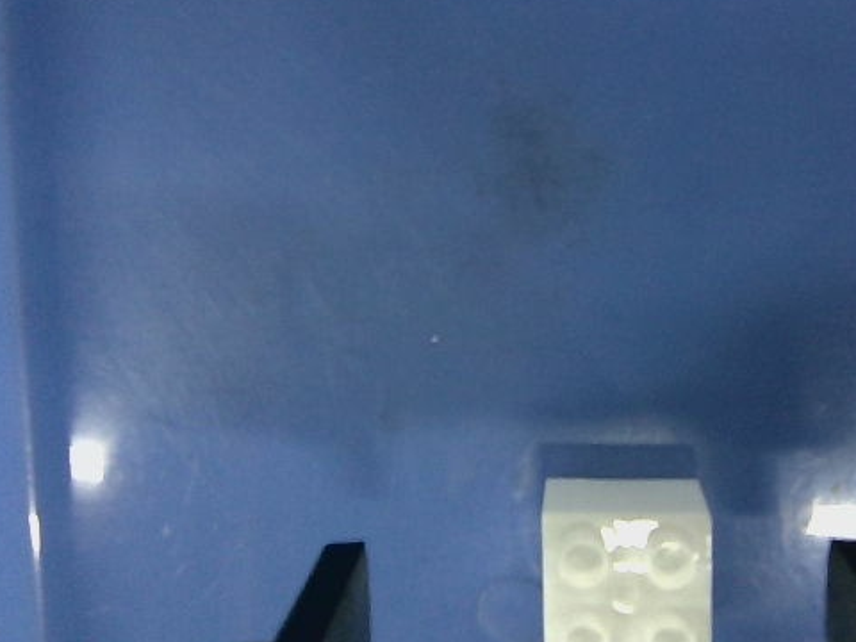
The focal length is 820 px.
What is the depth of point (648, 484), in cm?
19.2
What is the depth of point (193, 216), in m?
0.202
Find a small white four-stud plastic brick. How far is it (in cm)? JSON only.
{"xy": [626, 543], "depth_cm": 17.4}
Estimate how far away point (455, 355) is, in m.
0.203
